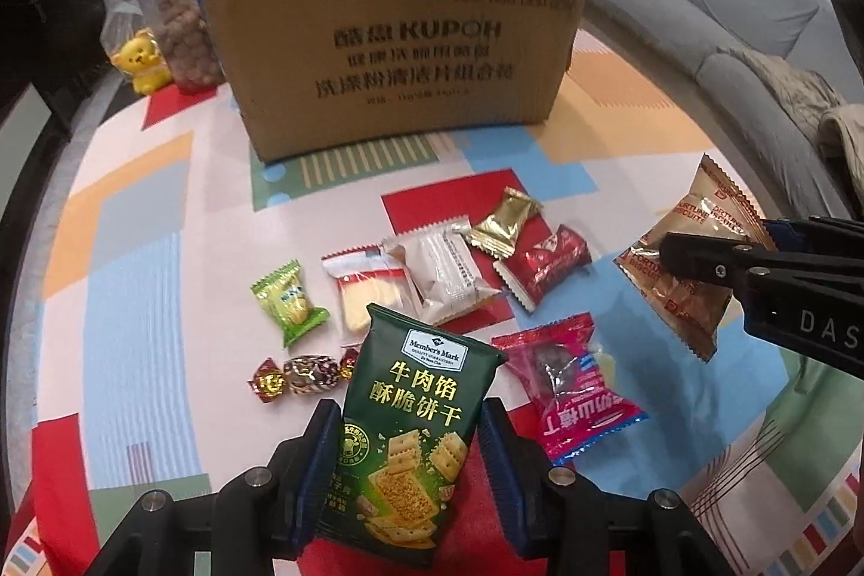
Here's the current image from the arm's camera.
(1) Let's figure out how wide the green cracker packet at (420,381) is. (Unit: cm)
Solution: 4 centimetres
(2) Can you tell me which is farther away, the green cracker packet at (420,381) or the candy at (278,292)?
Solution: the candy
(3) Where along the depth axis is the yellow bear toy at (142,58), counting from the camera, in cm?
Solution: 26 centimetres
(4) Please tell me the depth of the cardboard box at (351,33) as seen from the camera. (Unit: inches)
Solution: 6 inches
